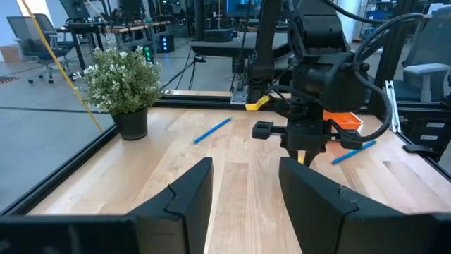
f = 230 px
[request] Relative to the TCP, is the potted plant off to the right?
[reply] no
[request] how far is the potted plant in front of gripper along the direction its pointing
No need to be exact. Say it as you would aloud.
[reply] three hundred seventy-five millimetres
